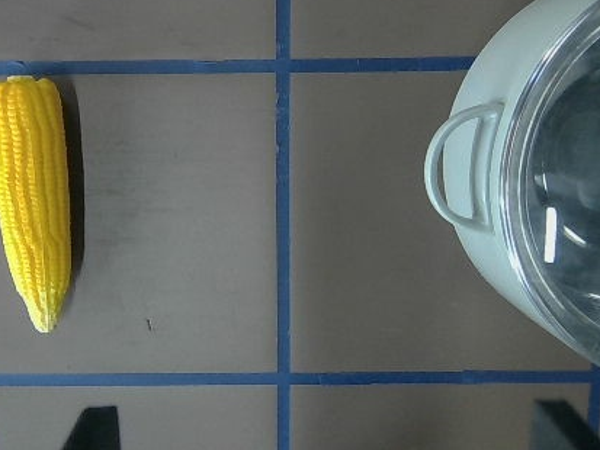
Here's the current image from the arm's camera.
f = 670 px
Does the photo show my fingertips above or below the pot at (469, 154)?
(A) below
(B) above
(A) below
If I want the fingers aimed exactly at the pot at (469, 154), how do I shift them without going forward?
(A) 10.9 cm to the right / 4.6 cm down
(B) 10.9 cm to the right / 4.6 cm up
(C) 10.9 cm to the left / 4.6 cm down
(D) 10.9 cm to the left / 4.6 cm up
(B) 10.9 cm to the right / 4.6 cm up
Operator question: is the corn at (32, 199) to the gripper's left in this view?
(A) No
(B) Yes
(B) Yes
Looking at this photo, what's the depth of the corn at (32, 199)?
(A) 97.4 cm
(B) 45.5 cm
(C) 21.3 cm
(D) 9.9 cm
(B) 45.5 cm
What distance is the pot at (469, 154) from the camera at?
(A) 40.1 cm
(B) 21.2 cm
(A) 40.1 cm
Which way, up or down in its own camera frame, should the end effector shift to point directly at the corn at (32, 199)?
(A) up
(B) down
(A) up
